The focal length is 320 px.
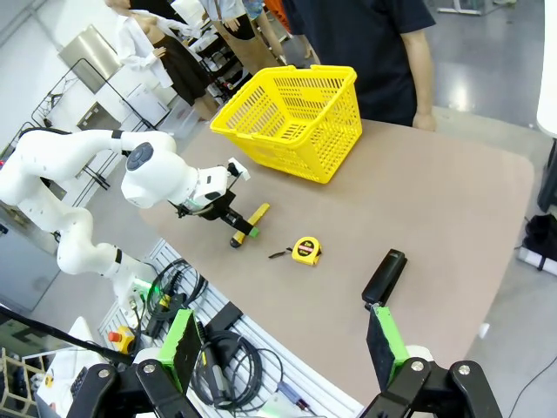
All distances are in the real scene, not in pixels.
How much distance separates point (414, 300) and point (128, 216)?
3185 mm

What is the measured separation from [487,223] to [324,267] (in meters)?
0.346

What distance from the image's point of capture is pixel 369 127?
0.803 m

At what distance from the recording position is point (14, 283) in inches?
119.17

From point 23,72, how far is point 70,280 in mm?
2707

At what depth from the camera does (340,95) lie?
633 mm

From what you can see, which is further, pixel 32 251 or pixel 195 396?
pixel 32 251

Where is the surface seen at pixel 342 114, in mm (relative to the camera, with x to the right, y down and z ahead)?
(143, -228, 675)

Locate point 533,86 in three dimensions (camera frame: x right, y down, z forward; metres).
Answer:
(1.804, -0.919, 1.574)

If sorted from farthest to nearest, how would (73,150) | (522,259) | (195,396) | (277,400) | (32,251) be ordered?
(32,251)
(522,259)
(195,396)
(277,400)
(73,150)

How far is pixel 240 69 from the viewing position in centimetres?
316.6

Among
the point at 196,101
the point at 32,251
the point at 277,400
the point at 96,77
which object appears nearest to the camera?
the point at 277,400

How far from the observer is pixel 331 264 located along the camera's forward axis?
0.644 m

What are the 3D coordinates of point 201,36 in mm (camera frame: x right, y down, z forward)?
(-733, -1716, 2621)

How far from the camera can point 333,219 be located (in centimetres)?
70.2

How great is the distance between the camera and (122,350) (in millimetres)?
940

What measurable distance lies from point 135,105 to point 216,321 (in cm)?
395.5

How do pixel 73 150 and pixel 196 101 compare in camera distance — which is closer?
pixel 73 150

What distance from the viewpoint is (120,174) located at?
3.897 meters

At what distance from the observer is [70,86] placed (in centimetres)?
324.3

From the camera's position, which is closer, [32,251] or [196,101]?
[196,101]

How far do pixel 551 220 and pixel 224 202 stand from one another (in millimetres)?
1468

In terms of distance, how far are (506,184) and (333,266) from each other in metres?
0.407
